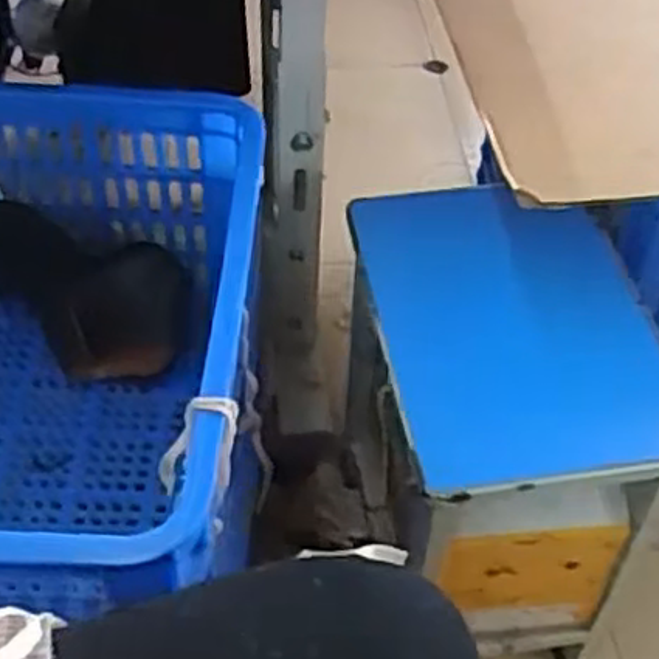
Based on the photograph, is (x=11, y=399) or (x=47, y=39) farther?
(x=47, y=39)

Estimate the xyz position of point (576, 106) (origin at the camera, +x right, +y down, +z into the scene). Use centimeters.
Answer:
(20.3, -18.4, 79.6)

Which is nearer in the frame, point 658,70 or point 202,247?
point 658,70

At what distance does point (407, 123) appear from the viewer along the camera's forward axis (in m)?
1.728

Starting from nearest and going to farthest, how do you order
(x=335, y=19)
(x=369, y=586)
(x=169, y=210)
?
1. (x=369, y=586)
2. (x=169, y=210)
3. (x=335, y=19)

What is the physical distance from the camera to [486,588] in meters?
0.923

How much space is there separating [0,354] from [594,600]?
614 mm

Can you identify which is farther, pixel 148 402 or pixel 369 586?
pixel 148 402

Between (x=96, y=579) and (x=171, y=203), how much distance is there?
41.2 cm

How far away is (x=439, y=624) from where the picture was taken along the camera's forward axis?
470 millimetres

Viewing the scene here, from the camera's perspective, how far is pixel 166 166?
85.9cm

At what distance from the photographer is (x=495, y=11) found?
0.860 metres

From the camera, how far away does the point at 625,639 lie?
1.122 meters

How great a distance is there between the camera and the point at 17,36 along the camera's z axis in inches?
60.94

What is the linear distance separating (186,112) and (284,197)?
0.759 ft

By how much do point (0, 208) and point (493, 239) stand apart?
45.2 cm

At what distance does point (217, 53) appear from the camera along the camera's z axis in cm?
151.4

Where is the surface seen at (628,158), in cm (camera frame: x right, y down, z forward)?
(23.3, -13.3, 75.7)

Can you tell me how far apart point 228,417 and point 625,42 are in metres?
0.489

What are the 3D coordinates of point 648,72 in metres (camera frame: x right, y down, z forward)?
(0.270, -0.217, 0.813)

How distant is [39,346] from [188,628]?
56.6cm

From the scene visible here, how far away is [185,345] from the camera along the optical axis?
3.134 ft

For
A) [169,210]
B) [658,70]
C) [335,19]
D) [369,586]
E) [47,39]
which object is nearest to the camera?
[369,586]
